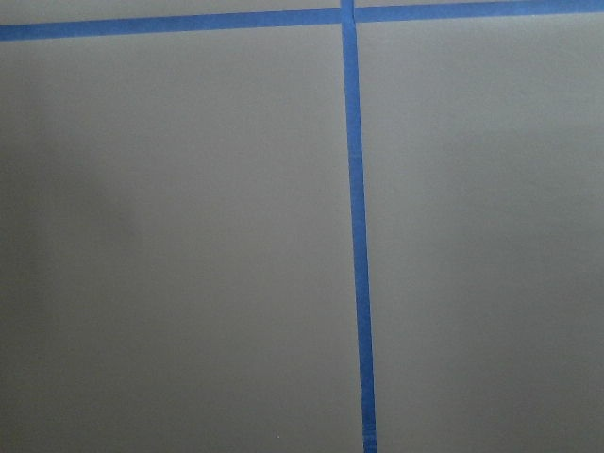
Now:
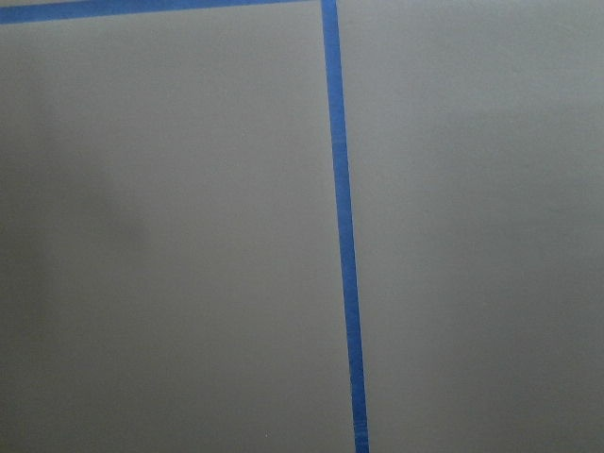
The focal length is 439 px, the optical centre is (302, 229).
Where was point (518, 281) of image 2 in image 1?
[523, 292]
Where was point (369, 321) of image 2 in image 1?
[380, 327]
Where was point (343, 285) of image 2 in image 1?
[355, 292]
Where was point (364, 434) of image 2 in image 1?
[373, 437]
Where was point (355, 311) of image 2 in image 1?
[366, 318]
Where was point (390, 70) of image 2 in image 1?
[404, 90]
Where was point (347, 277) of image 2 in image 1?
[360, 285]
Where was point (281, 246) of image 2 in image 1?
[298, 253]
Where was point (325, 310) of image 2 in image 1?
[337, 316]
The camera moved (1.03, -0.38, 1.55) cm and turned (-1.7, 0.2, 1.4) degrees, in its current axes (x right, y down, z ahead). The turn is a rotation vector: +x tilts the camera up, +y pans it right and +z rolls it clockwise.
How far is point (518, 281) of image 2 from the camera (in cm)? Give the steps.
Same point in image 1: (523, 292)
Lens distortion: small
With the camera's turn undone = (523, 292) rotated by (1.7, -0.2, -1.4) degrees = (522, 273)
Disparity in y = 273 − 281 = -8 px, too small to triangulate
Estimated depth ≈ 30.6 cm
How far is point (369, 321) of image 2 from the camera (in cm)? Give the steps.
Same point in image 1: (380, 327)
Lens distortion: small
With the camera's turn undone = (380, 327) rotated by (1.7, -0.2, -1.4) degrees = (380, 311)
Disparity in x = 380 − 369 = 11 px
Pixels from centre = 380 − 302 = 78 px
Depth = (focal length × move right − pixels from centre × move ahead) / disparity = (439 × 1.03 − 78 × 1.55) / 11 = (452.17 − 120.9) / 11 = 331.27 / 11 = 30.1 cm
